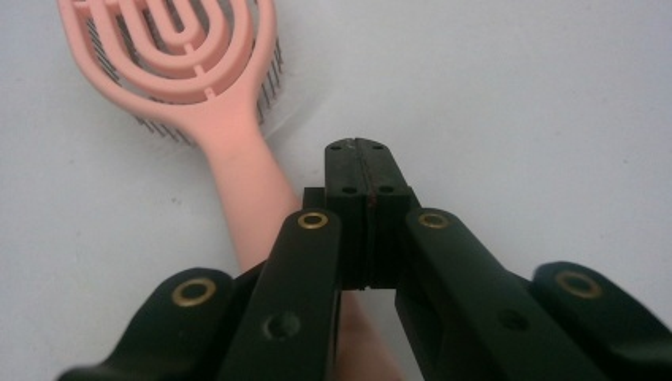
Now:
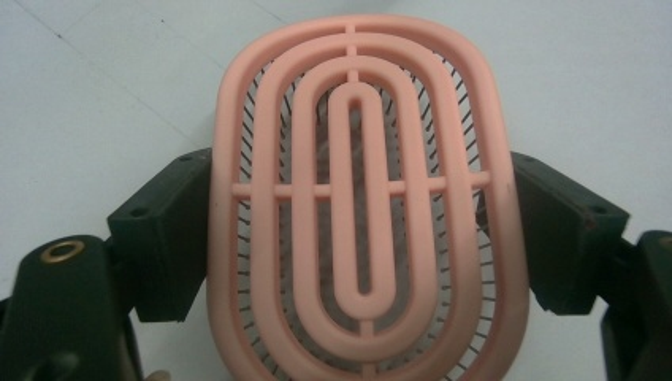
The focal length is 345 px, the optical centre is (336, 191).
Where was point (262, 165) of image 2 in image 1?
out of view
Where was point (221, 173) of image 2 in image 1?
out of view
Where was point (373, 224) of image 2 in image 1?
out of view
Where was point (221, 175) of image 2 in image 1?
out of view
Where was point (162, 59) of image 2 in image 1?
out of view
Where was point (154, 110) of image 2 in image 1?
out of view
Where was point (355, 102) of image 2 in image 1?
out of view
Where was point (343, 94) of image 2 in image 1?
out of view
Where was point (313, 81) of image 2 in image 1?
out of view
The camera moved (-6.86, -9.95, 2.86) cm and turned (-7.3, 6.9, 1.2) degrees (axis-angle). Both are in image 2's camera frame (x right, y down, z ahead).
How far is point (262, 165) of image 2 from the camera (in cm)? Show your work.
In image 1: out of view, so can't triangulate
Estimated depth ~ 7.9 cm
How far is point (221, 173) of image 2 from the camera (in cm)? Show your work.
In image 1: out of view, so can't triangulate
Estimated depth ~ 7.8 cm
